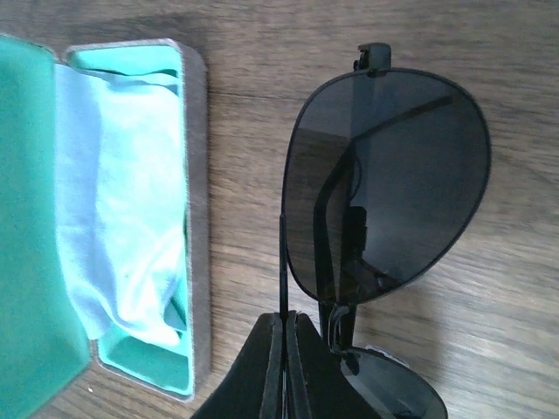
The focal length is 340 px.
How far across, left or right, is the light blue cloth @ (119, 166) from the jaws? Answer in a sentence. The off-center distance of the light blue cloth @ (119, 166) from the gripper centerline is 7.7 cm left.
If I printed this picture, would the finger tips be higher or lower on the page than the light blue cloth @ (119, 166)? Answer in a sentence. In the picture, the finger tips appear lower than the light blue cloth @ (119, 166).
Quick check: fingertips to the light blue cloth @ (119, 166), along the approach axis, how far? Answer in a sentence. Looking down the gripper's axis, the fingertips are behind the light blue cloth @ (119, 166) by 8.0 cm.
